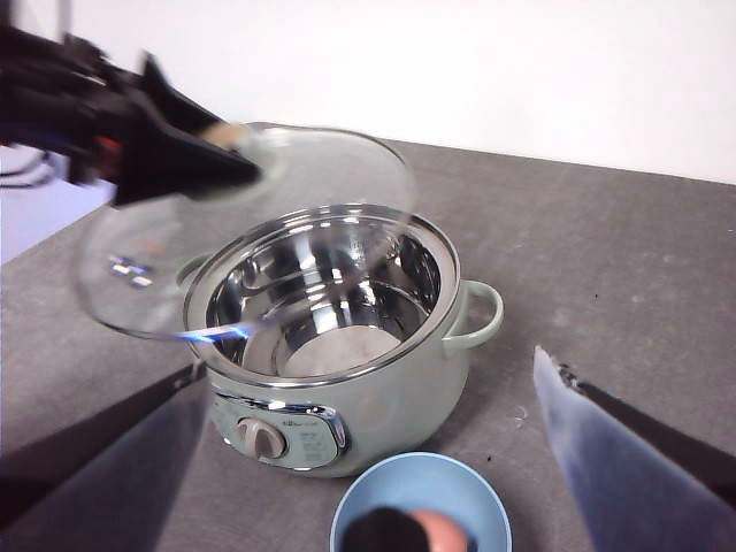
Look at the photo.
Operator: Is the spot at pixel (85, 447) further back in the scene than the spot at pixel (321, 424)? Answer yes or no.
Robot: No.
Operator: With the spot at pixel (611, 458) as zero, what's the depth of the egg at (437, 533)? Report lengths in millimeters.
Robot: The depth of the egg at (437, 533) exceeds that of the spot at pixel (611, 458) by 306 mm.
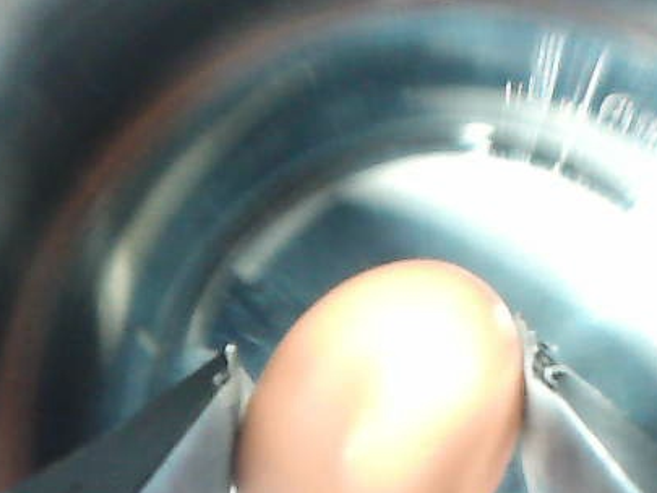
Operator: Is the egg at (382, 424) further back in the scene than the spot at pixel (67, 276)? Answer yes or no.
Robot: No.
Operator: With the spot at pixel (411, 438) as zero, what's the depth of the spot at pixel (47, 292)? Report lengths in millimeters.
Robot: The depth of the spot at pixel (47, 292) exceeds that of the spot at pixel (411, 438) by 51 mm.
